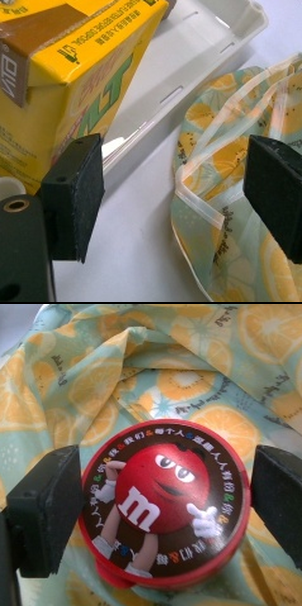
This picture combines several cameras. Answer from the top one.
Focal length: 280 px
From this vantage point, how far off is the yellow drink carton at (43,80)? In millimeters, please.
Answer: 70 millimeters
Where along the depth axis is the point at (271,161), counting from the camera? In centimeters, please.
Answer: 8.5 centimeters
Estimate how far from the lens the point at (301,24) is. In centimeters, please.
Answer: 40.7 centimeters
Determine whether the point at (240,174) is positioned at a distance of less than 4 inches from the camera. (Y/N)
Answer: N
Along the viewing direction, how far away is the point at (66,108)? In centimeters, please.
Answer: 7.9 centimeters
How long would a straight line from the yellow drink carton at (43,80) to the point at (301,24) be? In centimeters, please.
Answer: 45.1 centimeters
